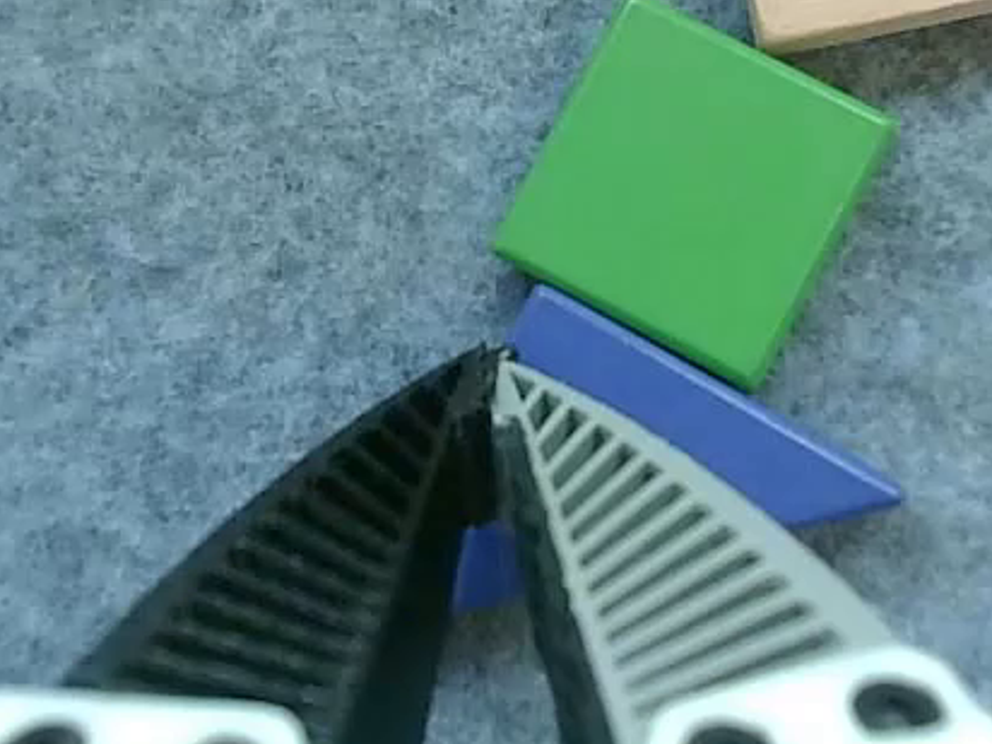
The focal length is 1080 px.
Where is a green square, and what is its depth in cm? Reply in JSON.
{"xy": [689, 191], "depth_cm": 12.5}
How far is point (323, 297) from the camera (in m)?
0.140
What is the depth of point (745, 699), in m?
0.075
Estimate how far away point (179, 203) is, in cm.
14.3
